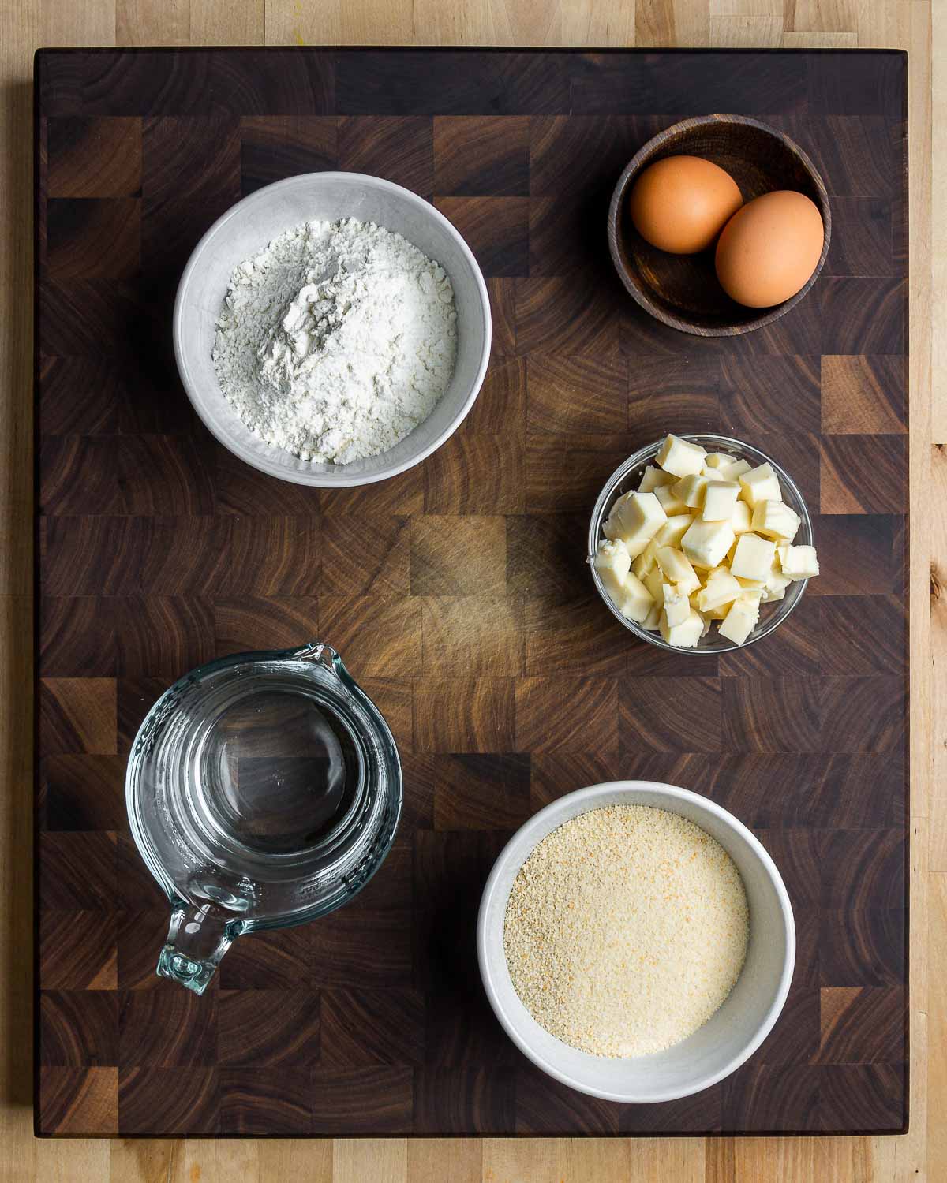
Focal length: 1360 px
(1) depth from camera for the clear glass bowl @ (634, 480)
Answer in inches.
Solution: Roughly 24.3 inches.
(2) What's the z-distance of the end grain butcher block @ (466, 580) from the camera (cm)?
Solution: Roughly 62.6 centimetres.
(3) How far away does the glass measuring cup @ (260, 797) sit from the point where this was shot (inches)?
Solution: Roughly 24.5 inches.
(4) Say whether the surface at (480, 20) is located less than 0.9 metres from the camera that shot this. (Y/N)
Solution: Y.
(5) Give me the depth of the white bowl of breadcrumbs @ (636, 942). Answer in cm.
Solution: Roughly 58.9 centimetres.
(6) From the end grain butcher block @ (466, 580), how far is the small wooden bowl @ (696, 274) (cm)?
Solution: Roughly 17.6 centimetres.
